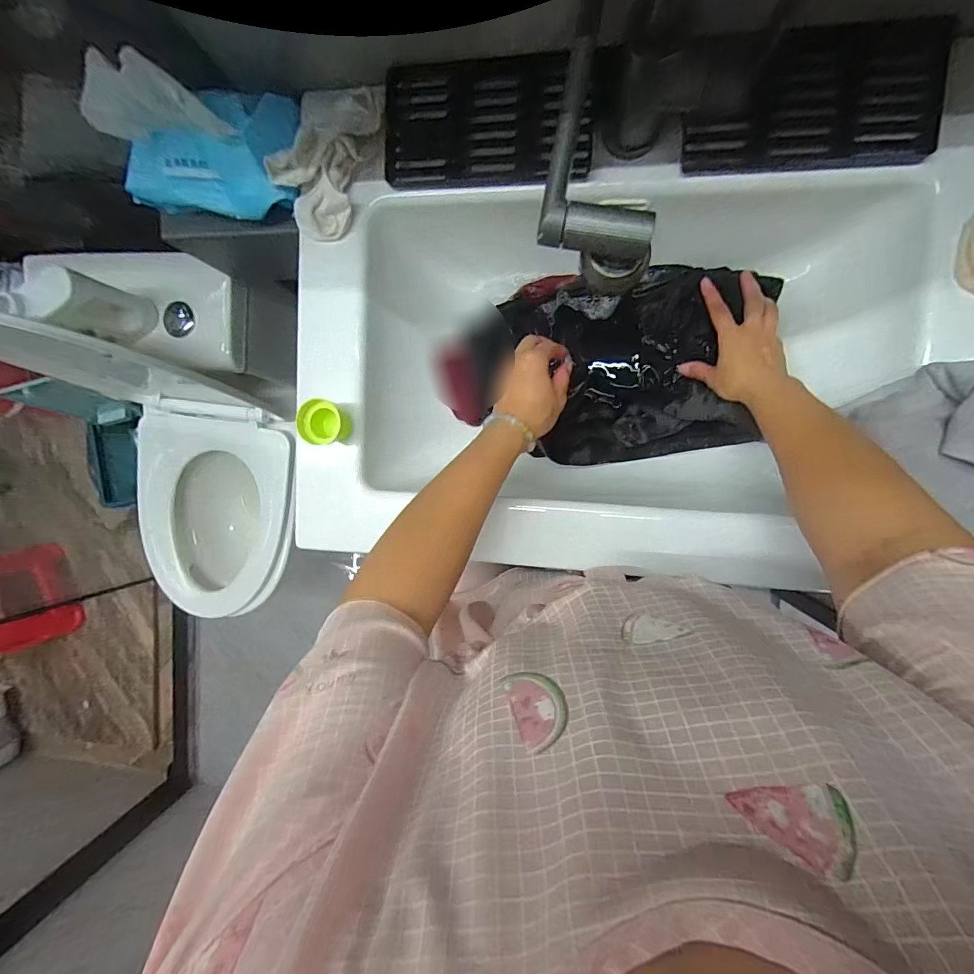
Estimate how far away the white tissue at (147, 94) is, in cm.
39.7
